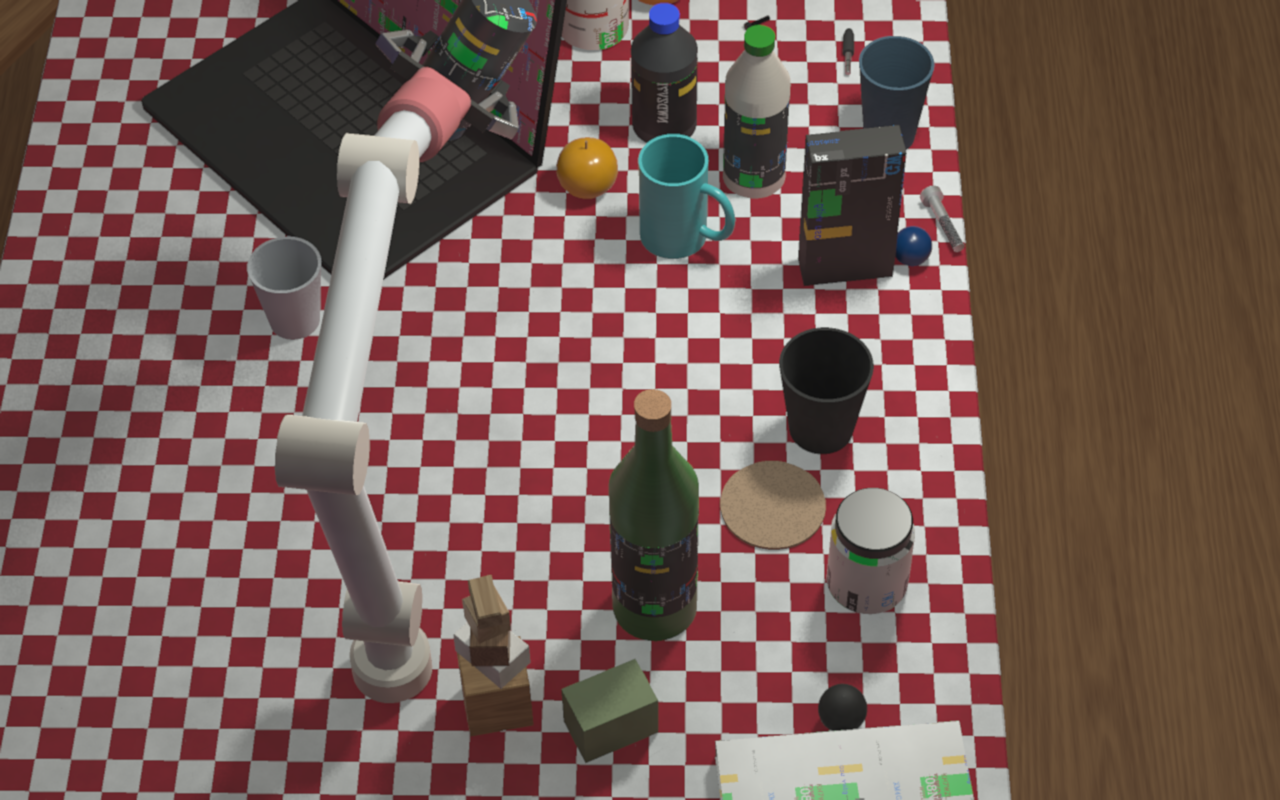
From where this photo was taken, how far away is the ball near column 913, row 246?
A. 3.81 meters B. 2.44 meters C. 5.96 meters D. 1.56 meters
B
How far away from the viewer does the block near column 610, row 710 sit?
A. 2.11 meters B. 1.17 meters C. 6.85 meters D. 3.80 meters
A
How long would a straight line from the bottle near column 756, row 118 to the block near column 610, row 710 be?
A. 0.33 meters B. 0.64 meters
B
